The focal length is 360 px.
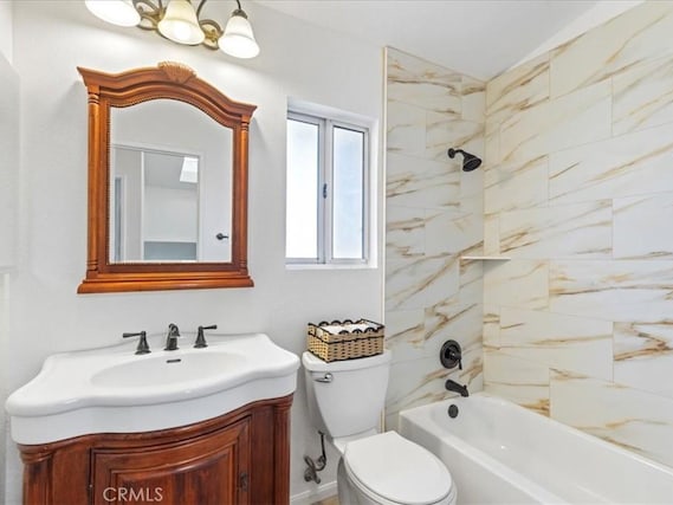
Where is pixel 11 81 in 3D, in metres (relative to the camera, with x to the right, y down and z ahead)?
(-1.04, -0.55, 1.15)

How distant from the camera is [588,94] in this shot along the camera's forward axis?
1.87m

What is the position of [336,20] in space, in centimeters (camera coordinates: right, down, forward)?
(0, -115, 181)

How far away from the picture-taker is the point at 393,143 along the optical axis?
2013 millimetres

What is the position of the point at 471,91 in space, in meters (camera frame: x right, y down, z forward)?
(0.86, -1.02, 2.32)

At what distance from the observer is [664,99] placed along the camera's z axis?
1606mm

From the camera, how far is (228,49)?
147 cm

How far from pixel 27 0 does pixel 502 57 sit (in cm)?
228

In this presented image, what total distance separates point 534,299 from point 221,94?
196 cm

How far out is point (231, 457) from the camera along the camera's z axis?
1.13 meters

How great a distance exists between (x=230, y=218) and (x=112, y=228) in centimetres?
45

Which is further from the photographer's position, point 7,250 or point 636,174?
point 636,174

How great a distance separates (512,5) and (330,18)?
926 millimetres

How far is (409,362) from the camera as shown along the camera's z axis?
207 centimetres

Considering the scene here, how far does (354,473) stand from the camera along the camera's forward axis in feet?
4.50

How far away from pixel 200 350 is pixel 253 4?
1.54 meters

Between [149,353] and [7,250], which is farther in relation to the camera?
[149,353]

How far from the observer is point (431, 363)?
84.8 inches

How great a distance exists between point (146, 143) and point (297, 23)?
94cm

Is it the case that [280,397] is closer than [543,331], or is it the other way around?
[280,397]

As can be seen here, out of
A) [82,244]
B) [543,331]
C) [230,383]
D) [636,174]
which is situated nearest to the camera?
[230,383]

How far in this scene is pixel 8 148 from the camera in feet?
3.70

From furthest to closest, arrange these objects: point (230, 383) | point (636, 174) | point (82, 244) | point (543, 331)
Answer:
point (543, 331) > point (636, 174) > point (82, 244) > point (230, 383)
